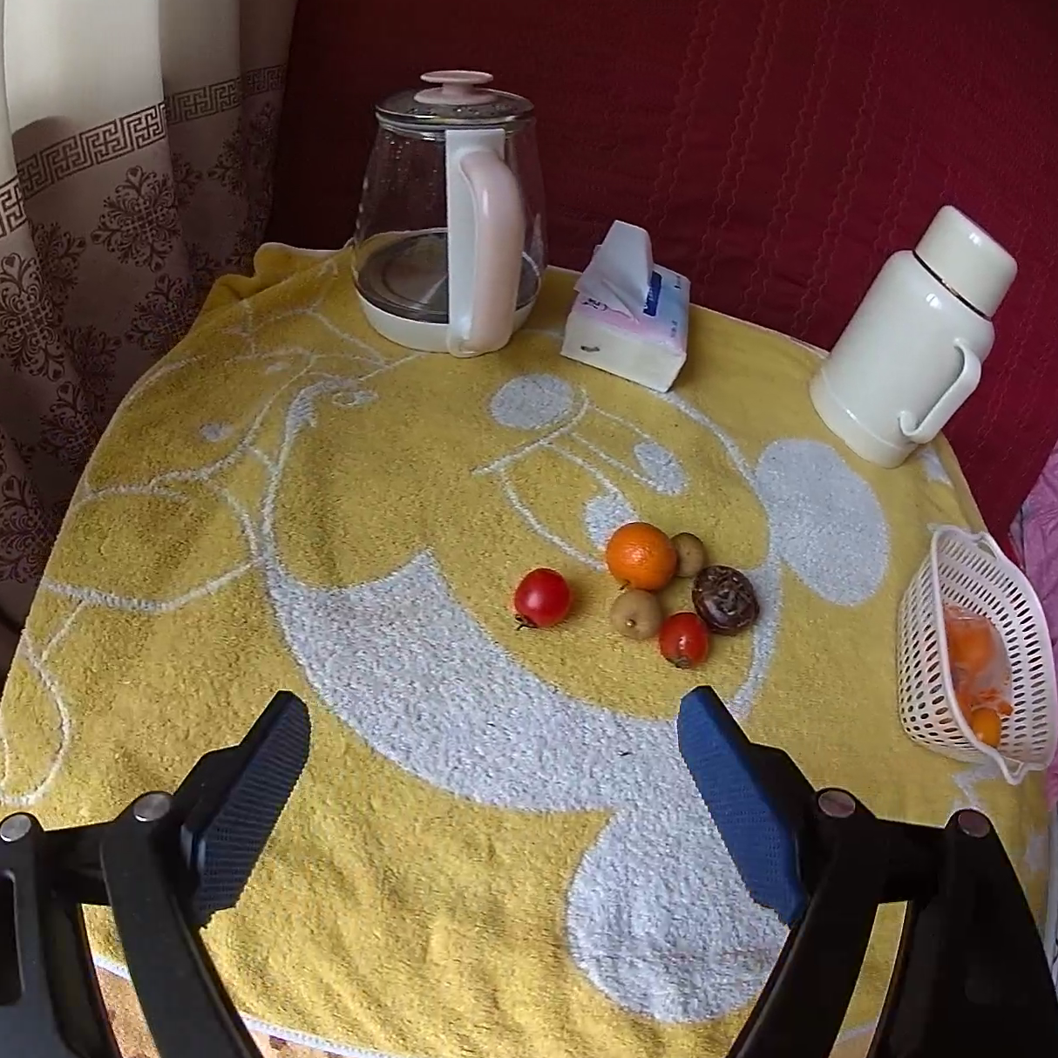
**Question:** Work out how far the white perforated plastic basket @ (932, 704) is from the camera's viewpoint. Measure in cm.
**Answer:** approximately 22.5 cm

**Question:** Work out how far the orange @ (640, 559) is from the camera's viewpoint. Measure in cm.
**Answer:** approximately 27.4 cm

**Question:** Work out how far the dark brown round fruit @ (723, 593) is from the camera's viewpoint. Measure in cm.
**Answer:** approximately 28.0 cm

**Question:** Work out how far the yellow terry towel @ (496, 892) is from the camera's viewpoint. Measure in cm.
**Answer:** approximately 20.7 cm

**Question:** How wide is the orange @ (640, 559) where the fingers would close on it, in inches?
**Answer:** approximately 1.5 in

